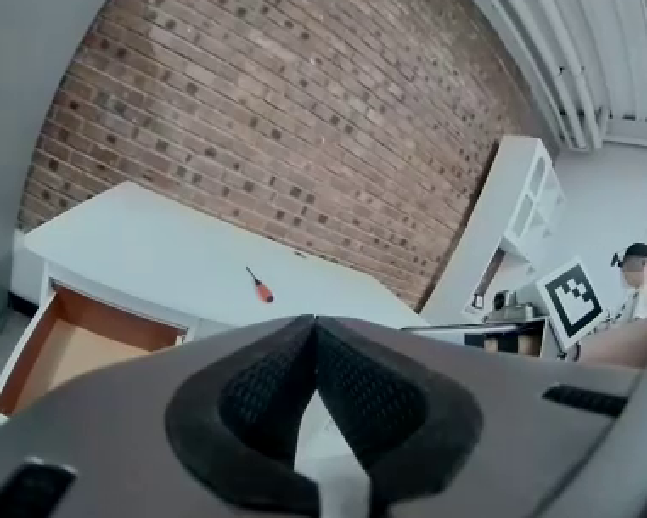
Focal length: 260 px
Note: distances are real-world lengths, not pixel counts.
Question: Tell me the distance between point column 354, row 43 and point column 257, row 216.
Answer: 0.885 m

Question: Tell me the distance between point column 158, row 34 and point column 343, row 311.
Answer: 1.157 m

Question: Tell me the distance between point column 163, row 287 and point column 447, row 321.
Answer: 1.583 m

Question: Tell me the distance from the viewpoint to point column 257, row 216.
Answer: 1.046 m

Question: Where along the depth axis is point column 447, row 321, counting from the camera?
Answer: 1.566 m

Question: farther from camera: point column 354, row 43 or point column 165, row 46?
Answer: point column 354, row 43

Question: i need the depth for point column 343, row 311
Answer: 0.817 m

